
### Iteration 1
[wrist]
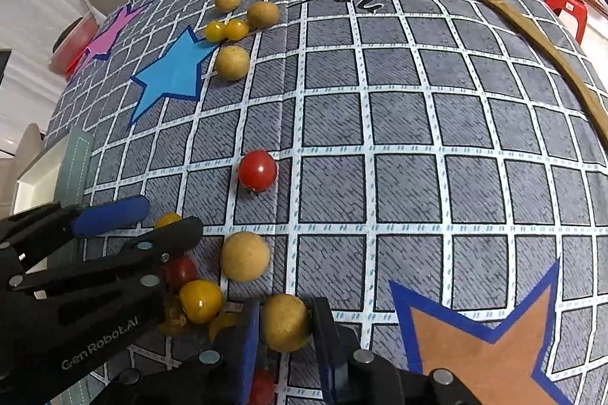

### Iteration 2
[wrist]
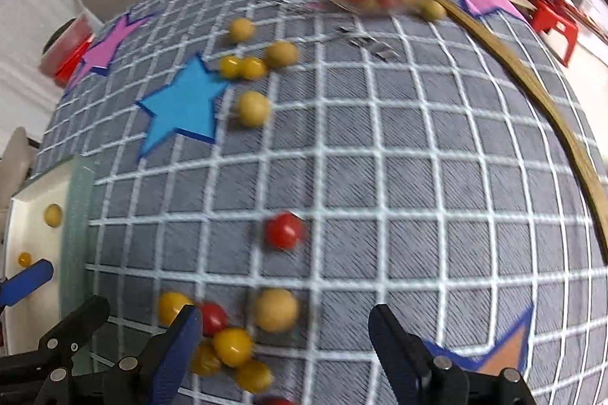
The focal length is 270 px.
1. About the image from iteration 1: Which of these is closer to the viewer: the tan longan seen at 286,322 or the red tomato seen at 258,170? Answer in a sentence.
For the tan longan seen at 286,322 versus the red tomato seen at 258,170, closer to the camera is the tan longan.
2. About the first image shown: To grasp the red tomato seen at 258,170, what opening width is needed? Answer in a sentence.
A grasp on the red tomato seen at 258,170 requires a jaw opening of about 0.021 metres.
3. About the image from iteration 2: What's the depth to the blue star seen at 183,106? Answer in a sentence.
Relative to the camera, the blue star seen at 183,106 sits at a depth of 0.212 metres.
